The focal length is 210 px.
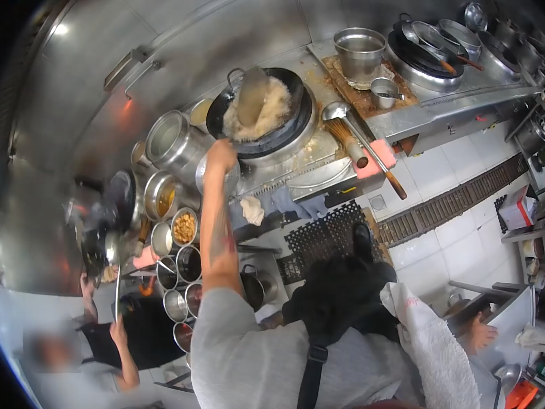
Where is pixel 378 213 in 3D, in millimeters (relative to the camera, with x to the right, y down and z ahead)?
(755, 62, 1361)

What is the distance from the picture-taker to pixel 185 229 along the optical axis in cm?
84.2

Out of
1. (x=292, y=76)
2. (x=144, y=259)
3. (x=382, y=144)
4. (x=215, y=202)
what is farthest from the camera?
(x=144, y=259)

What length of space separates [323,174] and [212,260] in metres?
0.499

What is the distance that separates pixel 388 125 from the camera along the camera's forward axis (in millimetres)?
725

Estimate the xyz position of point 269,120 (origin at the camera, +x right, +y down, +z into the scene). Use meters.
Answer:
(-0.016, -0.337, 0.792)

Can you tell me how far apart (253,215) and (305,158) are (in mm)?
332

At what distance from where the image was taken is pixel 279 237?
156.9 centimetres

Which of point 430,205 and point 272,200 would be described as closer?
point 272,200

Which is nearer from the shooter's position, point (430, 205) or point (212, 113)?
point (212, 113)

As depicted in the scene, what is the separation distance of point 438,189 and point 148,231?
6.714 ft

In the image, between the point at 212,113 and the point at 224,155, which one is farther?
the point at 212,113

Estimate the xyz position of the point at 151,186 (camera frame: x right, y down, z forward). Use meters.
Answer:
(-0.590, -0.093, 0.891)

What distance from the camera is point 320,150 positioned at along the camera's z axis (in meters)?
0.864

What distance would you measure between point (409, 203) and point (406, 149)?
19.44 inches

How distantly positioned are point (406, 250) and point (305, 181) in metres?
1.042

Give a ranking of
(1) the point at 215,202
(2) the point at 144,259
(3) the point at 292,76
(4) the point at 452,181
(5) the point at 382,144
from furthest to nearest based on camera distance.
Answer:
(4) the point at 452,181 > (2) the point at 144,259 > (3) the point at 292,76 > (5) the point at 382,144 > (1) the point at 215,202

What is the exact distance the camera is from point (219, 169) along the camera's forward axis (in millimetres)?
434

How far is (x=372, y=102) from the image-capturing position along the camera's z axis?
0.758 meters

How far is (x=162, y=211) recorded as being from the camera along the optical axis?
0.953m

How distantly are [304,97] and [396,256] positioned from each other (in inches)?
47.42

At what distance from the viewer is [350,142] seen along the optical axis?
2.345ft

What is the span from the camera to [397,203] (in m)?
1.325
